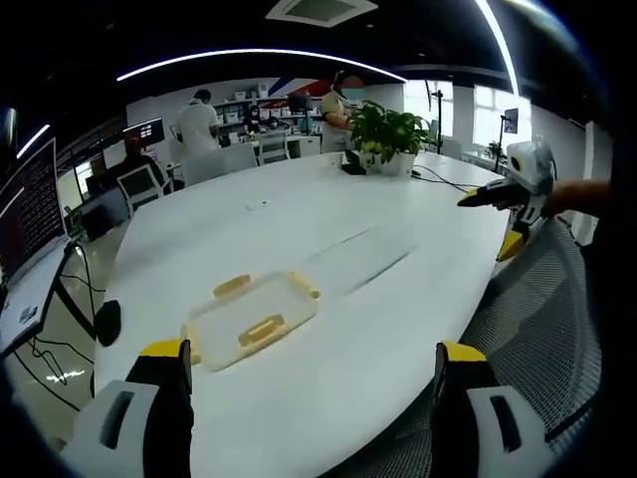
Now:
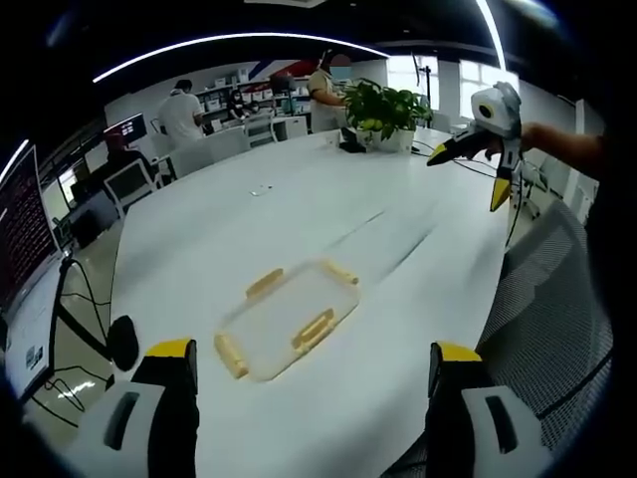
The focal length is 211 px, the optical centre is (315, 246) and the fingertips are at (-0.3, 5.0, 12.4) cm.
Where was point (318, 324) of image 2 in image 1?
[266, 326]
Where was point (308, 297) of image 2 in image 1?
[269, 303]
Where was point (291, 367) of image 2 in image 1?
[240, 363]
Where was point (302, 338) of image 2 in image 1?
[249, 336]
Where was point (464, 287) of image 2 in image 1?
[434, 307]
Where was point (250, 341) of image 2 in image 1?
[210, 334]
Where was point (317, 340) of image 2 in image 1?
[267, 341]
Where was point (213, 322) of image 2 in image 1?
[184, 314]
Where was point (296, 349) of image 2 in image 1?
[243, 346]
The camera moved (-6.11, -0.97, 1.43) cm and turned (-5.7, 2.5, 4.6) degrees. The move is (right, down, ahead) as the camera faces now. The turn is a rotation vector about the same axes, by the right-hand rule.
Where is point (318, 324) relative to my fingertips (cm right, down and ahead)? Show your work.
Same point in image 1: (266, 326)
Lens distortion: too large to triangulate
Depth by eye ~ 21.2 cm
Right of the camera ~ 0.4 cm
Down from the camera ~ 8.2 cm
From the fingertips = (right, down, depth) - fingertips = (0.4, 8.2, 21.2) - (-0.3, 5.0, 12.4) = (0.7, 3.2, 8.8) cm
Would closing now pinch that exact spot? no
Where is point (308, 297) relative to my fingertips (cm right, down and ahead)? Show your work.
Same point in image 1: (269, 303)
Lens distortion: small
With the camera's turn undone = (269, 303) rotated by (5.7, -2.5, -4.6) degrees = (264, 285)
Parallax in x = 264 - 308 = -44 px
Pixels from centre = 264 - 315 = -51 px
Depth = (focal length * move right - pixels from centre * move ahead) / parallax = (211 * (-6.11) - (-51) * 1.43) / (-44) = (-1289.21 - (-72.93)) / (-44) = -1216.28 / (-44) = 27.6 cm
Right of the camera = (x - centre x) * depth / focal length = (308 - 315) * 27.6 / 211 = -0.9 cm
Down from the camera = (y - centre y) * depth / focal length = (297 - 246) * 27.6 / 211 = 6.7 cm
From the fingertips = (right, down, depth) - fingertips = (-0.9, 6.7, 27.6) - (-0.3, 5.0, 12.4) = (-0.6, 1.7, 15.2) cm
Would closing now pinch that exact spot? no
